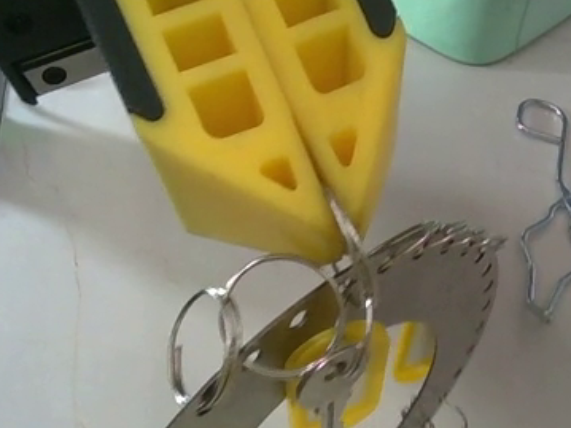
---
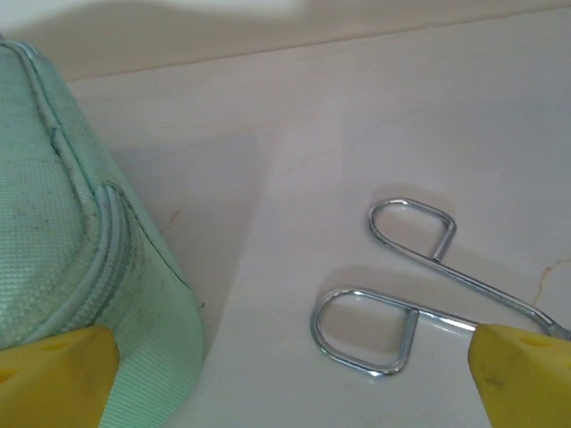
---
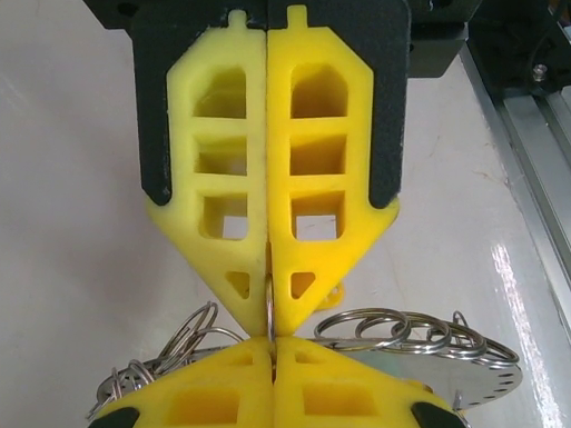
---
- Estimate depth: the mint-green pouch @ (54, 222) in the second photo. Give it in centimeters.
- 10.6 cm
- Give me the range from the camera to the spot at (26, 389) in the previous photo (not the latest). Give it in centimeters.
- 6.5 cm
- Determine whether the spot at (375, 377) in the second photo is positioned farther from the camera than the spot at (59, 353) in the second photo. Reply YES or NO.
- YES
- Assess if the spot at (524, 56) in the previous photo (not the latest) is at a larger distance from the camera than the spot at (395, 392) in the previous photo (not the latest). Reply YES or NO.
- YES
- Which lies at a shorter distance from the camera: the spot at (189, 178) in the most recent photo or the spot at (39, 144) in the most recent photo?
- The spot at (189, 178) in the most recent photo
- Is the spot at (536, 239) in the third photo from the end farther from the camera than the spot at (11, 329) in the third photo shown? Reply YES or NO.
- YES
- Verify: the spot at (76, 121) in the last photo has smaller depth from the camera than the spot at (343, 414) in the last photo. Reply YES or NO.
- NO
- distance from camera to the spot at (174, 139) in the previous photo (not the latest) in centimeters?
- 28.6 cm
